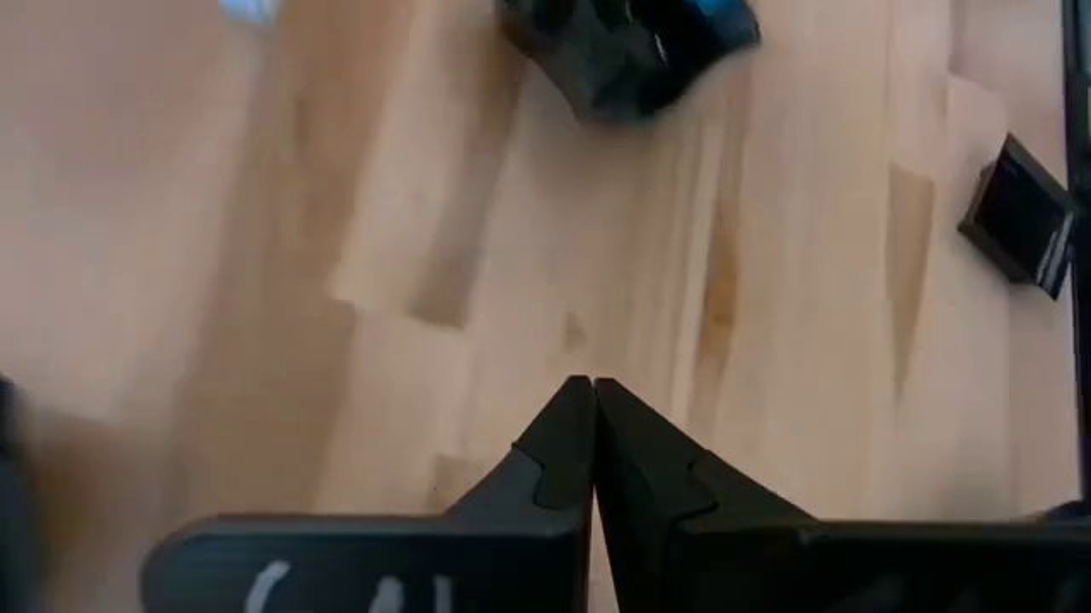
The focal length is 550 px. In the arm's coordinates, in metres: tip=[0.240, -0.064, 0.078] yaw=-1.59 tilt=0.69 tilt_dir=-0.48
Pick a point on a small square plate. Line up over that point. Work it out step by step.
Small square plate: pixel (1020, 208)
Spot straight below the gripper: (495, 427)
Gap right in the image ≈ 0.265 m
Gap up in the image ≈ 0.113 m
Image right, in the arm's axes = (cos(yaw), sin(yaw)) = (cos(-1.59), sin(-1.59)) = (-0.019, -1.000)
Image up, in the arm's axes = (-sin(yaw), cos(yaw)) = (1.000, -0.019)
Move = gap right × image right + gap up × image up = 0.265 × (-0.019, -1.000) + 0.113 × (1.000, -0.019) = (0.108, -0.267) m
New position = tip + move = (0.240, -0.064) + (0.108, -0.267) = (0.348, -0.331) m
Length of the move = √(0.108² + (-0.267)²) = 0.288 m
Already lined up (within 0.02 m)? 0.288 ≥ 0.02, so no
